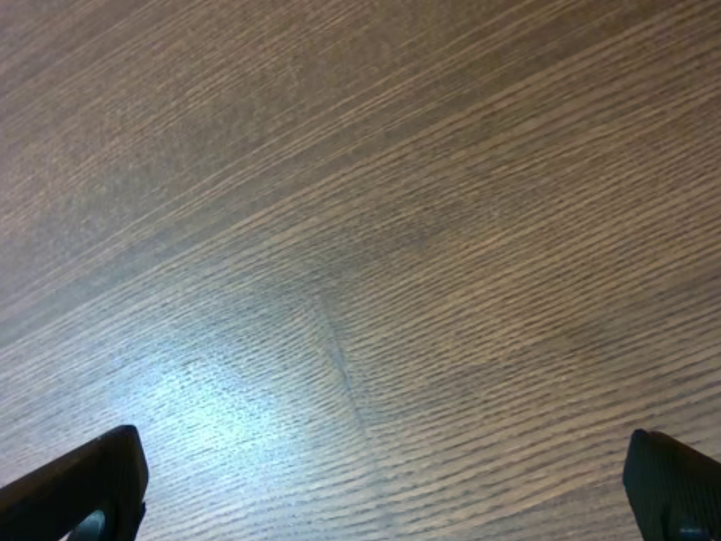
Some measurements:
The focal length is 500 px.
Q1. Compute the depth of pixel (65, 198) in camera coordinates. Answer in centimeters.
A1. 26.3 cm

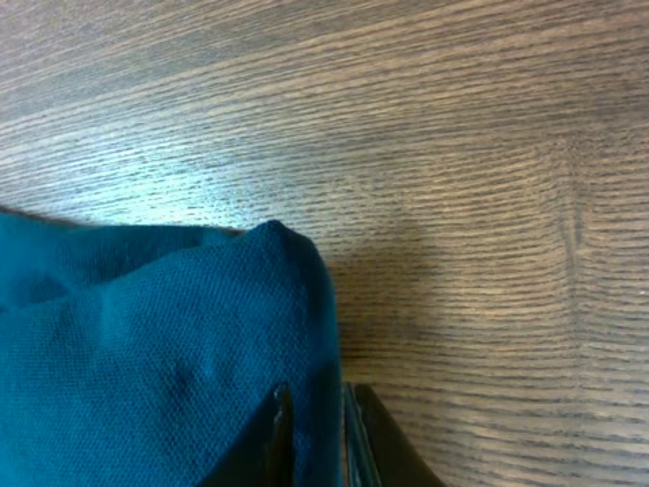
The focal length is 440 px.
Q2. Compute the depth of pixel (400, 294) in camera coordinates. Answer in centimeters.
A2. 13.4 cm

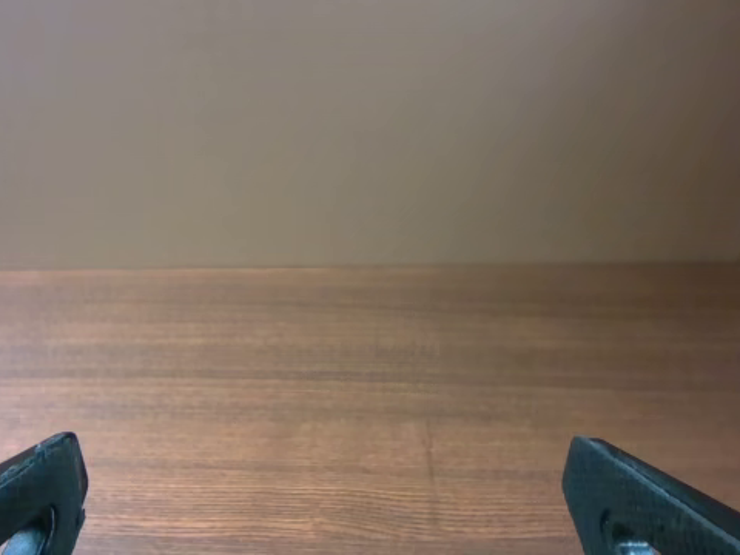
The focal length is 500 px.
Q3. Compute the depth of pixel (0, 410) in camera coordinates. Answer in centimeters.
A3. 37.0 cm

